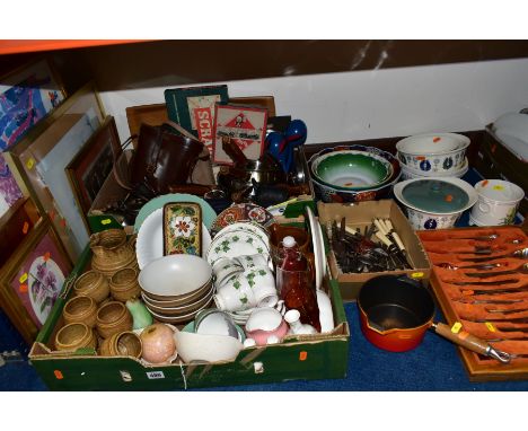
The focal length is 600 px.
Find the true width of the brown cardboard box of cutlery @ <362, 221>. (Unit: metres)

0.24 m

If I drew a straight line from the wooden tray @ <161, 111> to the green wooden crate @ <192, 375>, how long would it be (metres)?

0.69 m

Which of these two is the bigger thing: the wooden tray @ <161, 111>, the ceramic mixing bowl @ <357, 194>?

the wooden tray

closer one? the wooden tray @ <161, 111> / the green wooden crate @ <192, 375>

the green wooden crate

